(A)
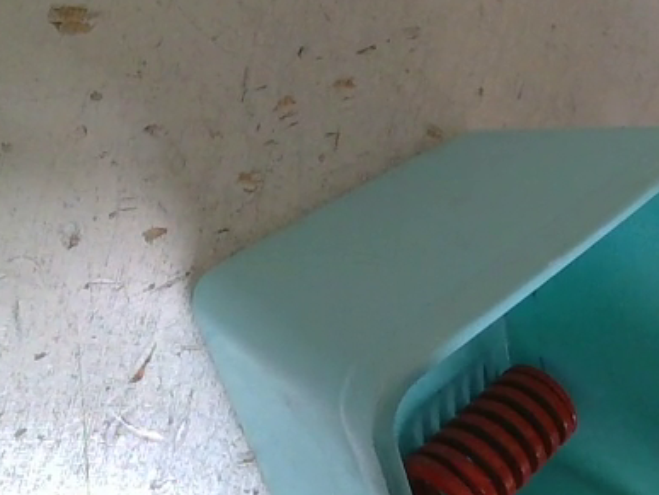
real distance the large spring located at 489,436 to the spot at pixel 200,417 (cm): 8.1
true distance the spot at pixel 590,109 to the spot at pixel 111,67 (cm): 15.8
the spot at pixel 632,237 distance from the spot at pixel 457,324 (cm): 8.8
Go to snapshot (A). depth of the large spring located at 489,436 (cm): 18.2
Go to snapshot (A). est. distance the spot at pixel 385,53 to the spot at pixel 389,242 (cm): 5.7
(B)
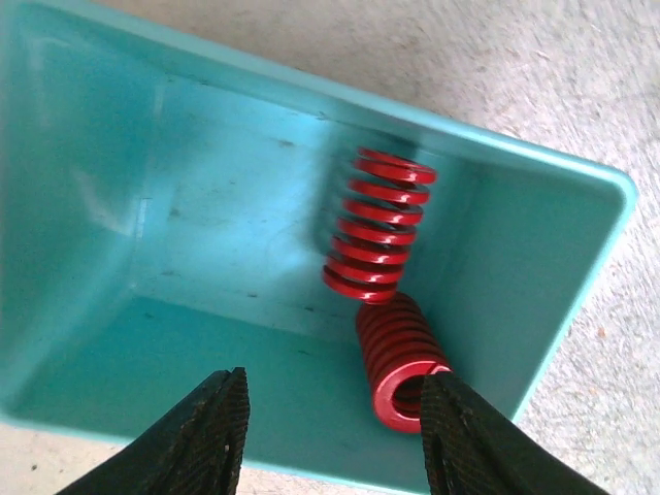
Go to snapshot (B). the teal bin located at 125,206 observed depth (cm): 14.6
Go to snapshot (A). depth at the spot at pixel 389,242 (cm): 12.9
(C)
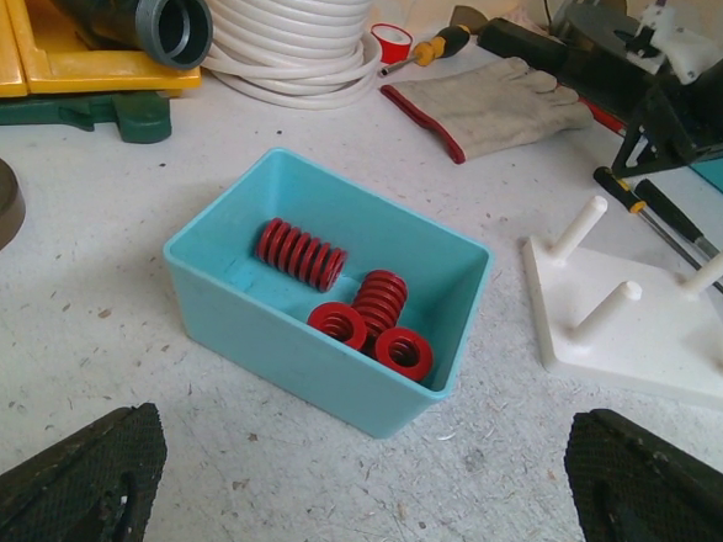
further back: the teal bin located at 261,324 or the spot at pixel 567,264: spot at pixel 567,264
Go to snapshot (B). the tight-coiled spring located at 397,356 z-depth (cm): 13.3
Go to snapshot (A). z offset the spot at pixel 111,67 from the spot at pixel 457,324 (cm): 3.4
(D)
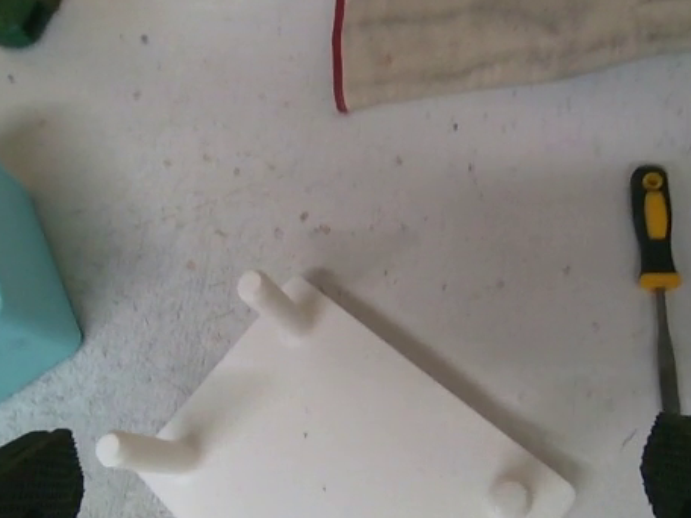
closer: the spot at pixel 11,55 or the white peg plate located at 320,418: white peg plate located at 320,418
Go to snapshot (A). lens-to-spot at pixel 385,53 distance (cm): 16.3
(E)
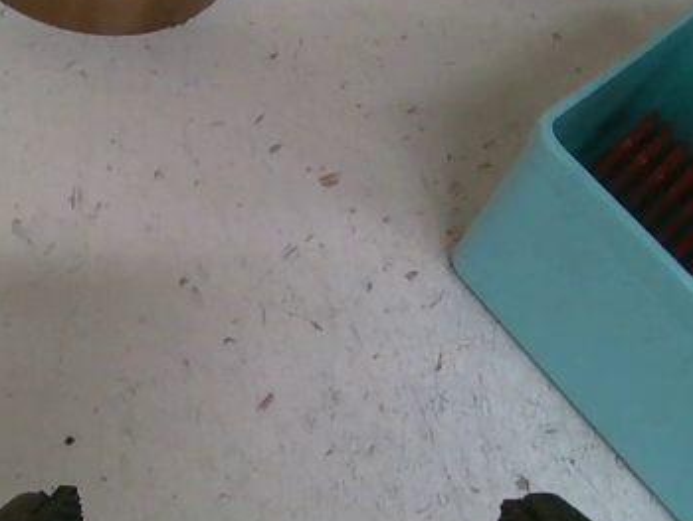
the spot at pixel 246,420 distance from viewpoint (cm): 20.7
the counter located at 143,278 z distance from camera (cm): 21.5
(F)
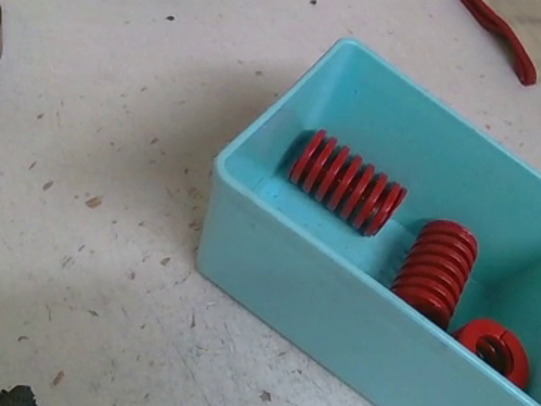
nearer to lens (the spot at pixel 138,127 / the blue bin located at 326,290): blue bin located at 326,290
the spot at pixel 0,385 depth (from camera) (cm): 20.0
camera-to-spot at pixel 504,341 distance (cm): 21.1
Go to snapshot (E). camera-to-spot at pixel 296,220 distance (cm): 23.9
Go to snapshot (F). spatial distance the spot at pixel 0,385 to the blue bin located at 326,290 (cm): 11.7
